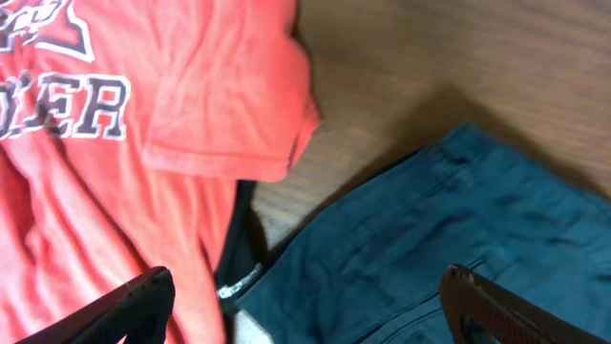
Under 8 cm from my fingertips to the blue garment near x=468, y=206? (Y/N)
N
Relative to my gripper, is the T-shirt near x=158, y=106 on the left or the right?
That's left.
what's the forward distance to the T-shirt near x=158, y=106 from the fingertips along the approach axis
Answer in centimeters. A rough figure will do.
Looks like 17 cm.
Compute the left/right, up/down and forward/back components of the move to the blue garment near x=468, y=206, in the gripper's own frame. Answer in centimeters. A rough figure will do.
It's 11 cm to the right, 4 cm down and 11 cm forward in the gripper's frame.
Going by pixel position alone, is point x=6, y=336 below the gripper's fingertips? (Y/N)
Y.
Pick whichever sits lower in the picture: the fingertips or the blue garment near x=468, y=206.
The fingertips are lower in the picture.
